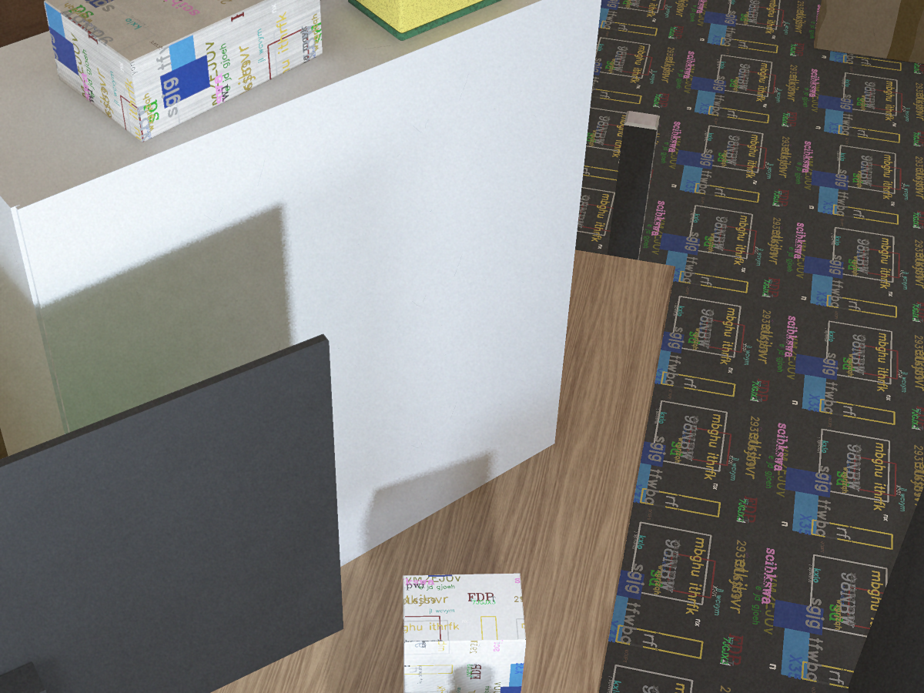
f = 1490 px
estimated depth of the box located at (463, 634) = 116.7 centimeters
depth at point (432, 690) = 120.8 centimeters
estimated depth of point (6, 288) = 103.5 centimeters
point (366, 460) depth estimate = 133.6 centimeters
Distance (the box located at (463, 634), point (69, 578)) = 33.1 centimeters
